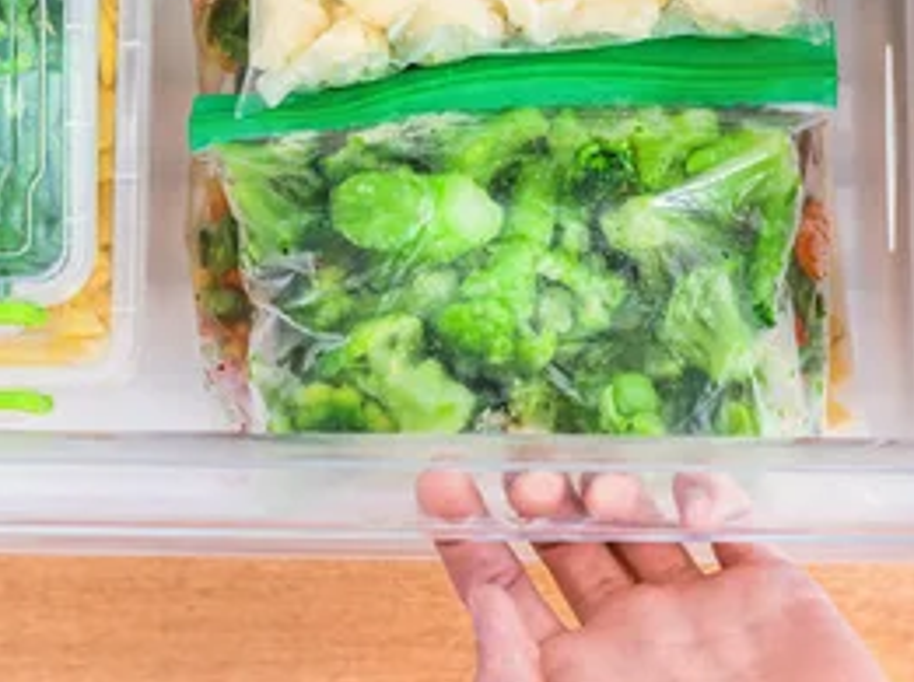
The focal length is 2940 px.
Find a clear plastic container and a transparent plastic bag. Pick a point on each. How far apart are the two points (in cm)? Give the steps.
Clear plastic container: at (117, 239), depth ~ 88.0 cm
Transparent plastic bag: at (537, 243), depth ~ 81.4 cm
Difference in the image plane ~ 12.2 cm
Depth difference = 88.0 - 81.4 = 6.6 cm
Distance = sqrt(difference in the image plane**2 + depth difference**2) = sqrt(12.2**2 + 6.6**2) = 13.9 cm
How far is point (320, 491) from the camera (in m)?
0.755
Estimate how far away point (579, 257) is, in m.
0.815
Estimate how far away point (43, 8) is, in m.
0.866
